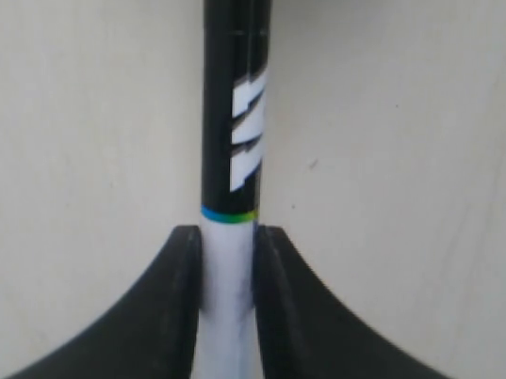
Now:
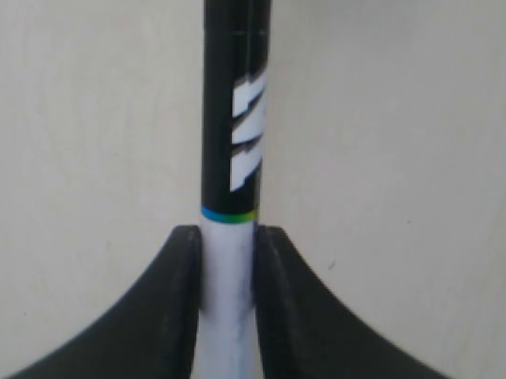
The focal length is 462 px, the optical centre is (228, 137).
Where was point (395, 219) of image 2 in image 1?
[380, 110]
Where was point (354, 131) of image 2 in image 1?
[333, 9]
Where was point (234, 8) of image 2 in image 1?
moved
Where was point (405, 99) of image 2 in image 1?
out of view
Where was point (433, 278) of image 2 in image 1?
[422, 173]
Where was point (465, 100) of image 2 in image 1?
out of view
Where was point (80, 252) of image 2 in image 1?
[39, 179]
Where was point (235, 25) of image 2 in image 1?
moved
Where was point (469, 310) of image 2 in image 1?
[460, 205]
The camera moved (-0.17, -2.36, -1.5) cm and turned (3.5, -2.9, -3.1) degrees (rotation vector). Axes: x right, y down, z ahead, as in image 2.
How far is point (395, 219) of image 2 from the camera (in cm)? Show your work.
In image 1: (380, 110)
Lens distortion: small
With the camera's turn undone = (380, 110) rotated by (-3.5, 2.9, 3.1) degrees = (407, 147)
Parallax in y = 147 - 219 = -72 px
Pixels from centre = 147 - 137 = 10 px
Depth = (focal length * move down - pixels from centre * move ahead) / parallax = (462 * (-2.36) - 10 * (-1.5)) / (-72) = (-1090.32 - (-15)) / (-72) = -1075.32 / (-72) = 14.9 cm
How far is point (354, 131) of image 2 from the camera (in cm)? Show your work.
In image 1: (333, 9)
Lens distortion: small
With the camera's turn undone = (333, 9) rotated by (-3.5, 2.9, 3.1) degrees = (362, 44)
Parallax in y = 44 - 131 = -87 px
Pixels from centre = 44 - 137 = -93 px
Depth = (focal length * move down - pixels from centre * move ahead) / parallax = (462 * (-2.36) - (-93) * (-1.5)) / (-87) = (-1090.32 - 139.5) / (-87) = -1229.82 / (-87) = 14.1 cm
